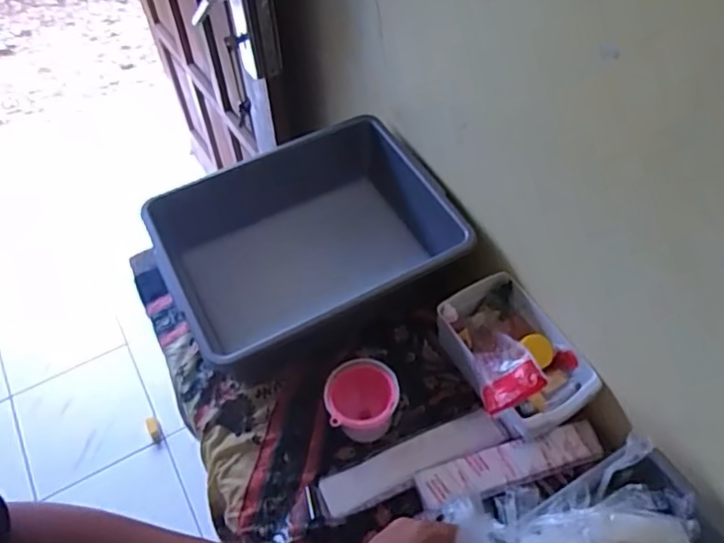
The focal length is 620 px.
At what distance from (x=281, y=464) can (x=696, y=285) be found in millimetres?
536

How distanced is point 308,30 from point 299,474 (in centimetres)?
67.2

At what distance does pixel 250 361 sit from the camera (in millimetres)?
837

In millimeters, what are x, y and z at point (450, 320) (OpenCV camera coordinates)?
(116, 64, 804)

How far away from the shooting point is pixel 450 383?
82.1 cm

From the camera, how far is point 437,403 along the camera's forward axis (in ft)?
2.654

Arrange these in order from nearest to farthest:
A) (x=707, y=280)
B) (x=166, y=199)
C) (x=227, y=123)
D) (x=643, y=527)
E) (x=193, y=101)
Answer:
(x=643, y=527) → (x=707, y=280) → (x=166, y=199) → (x=227, y=123) → (x=193, y=101)

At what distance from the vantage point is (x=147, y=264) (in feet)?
3.172

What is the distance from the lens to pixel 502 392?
665 millimetres

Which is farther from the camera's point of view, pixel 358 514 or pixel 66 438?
pixel 66 438

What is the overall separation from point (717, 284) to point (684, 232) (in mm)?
74

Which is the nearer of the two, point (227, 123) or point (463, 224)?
point (463, 224)

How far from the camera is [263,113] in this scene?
114.3cm

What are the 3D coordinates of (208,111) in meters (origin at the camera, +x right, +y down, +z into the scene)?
(-0.377, -0.393, 1.524)

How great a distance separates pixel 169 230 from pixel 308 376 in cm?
31.8

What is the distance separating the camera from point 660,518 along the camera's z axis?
0.609 m

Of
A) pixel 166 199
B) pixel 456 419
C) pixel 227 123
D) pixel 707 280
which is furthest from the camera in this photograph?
pixel 227 123

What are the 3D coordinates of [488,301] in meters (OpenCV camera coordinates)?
(0.169, 0.041, 0.825)

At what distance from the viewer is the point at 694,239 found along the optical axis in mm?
691

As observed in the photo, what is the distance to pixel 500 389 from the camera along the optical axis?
669 mm

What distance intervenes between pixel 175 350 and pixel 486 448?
44.1cm

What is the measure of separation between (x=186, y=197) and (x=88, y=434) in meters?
0.847

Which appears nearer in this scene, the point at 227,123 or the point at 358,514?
the point at 358,514
